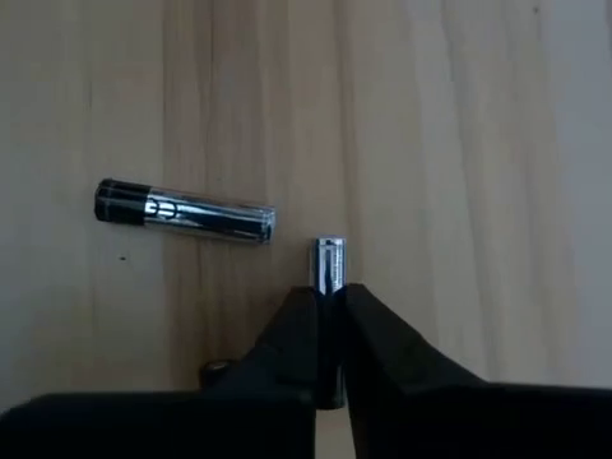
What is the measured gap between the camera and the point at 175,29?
10.6 centimetres

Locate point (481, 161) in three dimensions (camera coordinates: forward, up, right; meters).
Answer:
(0.123, 0.020, 0.050)

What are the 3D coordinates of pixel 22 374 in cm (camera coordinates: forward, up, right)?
(9.2, -3.4, -6.7)

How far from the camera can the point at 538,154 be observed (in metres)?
0.13

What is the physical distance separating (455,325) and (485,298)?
1.2 cm

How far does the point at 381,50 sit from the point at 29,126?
0.10 m

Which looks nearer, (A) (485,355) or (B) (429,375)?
(B) (429,375)

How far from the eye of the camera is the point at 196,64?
10.7 centimetres

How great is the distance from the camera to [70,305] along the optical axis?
0.315 ft

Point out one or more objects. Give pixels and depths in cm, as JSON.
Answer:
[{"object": "counter", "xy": [480, 152], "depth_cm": 12.3}, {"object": "silvery battery", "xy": [328, 265], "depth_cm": 10.6}]

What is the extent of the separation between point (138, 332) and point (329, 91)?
0.264ft

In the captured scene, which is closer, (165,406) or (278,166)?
(165,406)

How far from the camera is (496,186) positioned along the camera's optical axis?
12.3 cm

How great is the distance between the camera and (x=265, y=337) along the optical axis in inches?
2.94

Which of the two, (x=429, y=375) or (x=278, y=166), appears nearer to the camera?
(x=429, y=375)

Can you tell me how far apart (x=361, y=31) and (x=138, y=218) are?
0.262 ft

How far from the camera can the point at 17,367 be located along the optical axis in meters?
0.09

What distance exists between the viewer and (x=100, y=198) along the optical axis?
0.309 ft
